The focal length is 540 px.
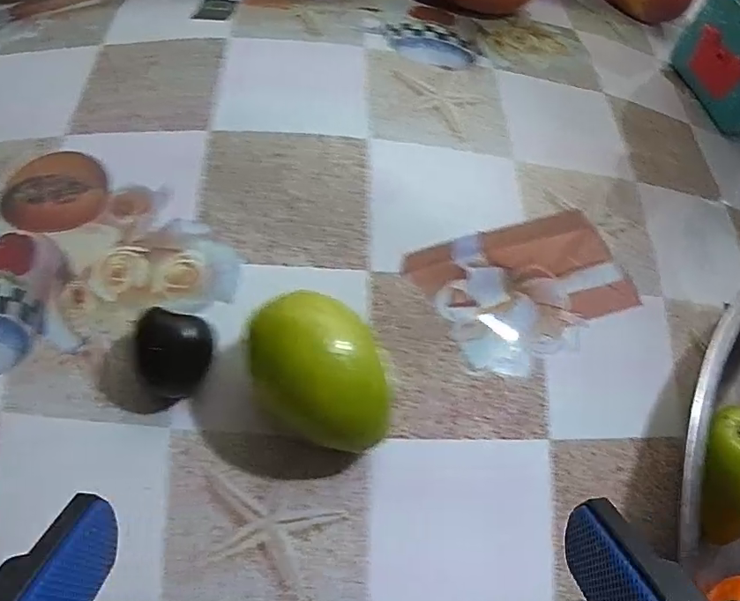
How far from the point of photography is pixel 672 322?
218mm

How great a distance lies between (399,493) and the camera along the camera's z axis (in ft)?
0.566

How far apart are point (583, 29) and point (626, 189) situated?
0.443 feet

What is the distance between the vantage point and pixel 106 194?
0.200 meters

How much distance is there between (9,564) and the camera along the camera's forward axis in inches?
2.74

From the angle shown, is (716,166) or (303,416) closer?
(303,416)

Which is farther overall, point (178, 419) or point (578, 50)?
point (578, 50)

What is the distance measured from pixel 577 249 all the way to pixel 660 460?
0.314 feet

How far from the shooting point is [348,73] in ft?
0.795

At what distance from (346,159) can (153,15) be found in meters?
0.144

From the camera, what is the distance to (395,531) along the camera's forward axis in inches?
6.58

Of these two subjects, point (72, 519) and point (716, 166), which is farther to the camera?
point (716, 166)

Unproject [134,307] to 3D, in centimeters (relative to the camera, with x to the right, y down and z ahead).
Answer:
(-8.5, 0.2, 18.4)

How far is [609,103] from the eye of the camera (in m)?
0.269

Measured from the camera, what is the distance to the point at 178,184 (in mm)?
206

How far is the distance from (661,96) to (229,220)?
0.268 meters

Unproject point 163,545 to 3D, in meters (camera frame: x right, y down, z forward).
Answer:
(-0.066, 0.079, 0.153)

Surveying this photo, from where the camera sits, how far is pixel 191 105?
0.728ft

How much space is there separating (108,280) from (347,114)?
124mm

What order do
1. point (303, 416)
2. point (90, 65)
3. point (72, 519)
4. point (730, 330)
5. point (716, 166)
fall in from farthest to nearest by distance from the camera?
point (716, 166)
point (90, 65)
point (730, 330)
point (303, 416)
point (72, 519)

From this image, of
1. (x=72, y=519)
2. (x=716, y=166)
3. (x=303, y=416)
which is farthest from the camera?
(x=716, y=166)

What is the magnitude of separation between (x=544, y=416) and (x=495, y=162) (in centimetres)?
11.3

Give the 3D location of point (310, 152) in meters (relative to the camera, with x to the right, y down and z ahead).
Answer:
(-0.024, -0.062, 0.220)
